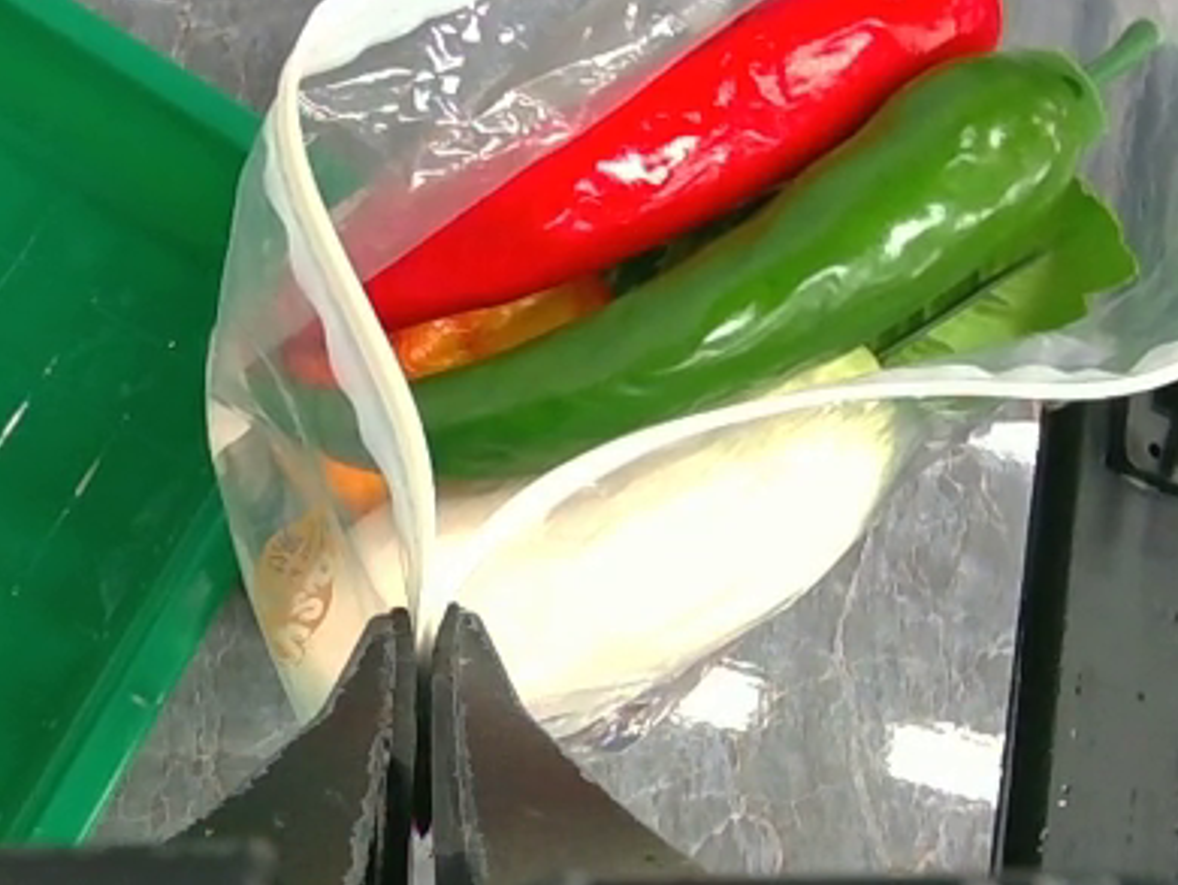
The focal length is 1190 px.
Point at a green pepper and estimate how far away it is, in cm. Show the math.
Position in the image: (937, 197)
Edges: (464, 476), (1097, 93)
Apparent span = sqrt((1097 - 464)^2 + (476 - 93)^2) = 740 px
Actual span: about 12.0 cm
Depth = focal length * actual span / apparent span = 1190 * 12.0 / 740 = 19.3 cm
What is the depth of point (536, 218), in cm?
19.7
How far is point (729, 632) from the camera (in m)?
0.212
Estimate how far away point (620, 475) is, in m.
0.194
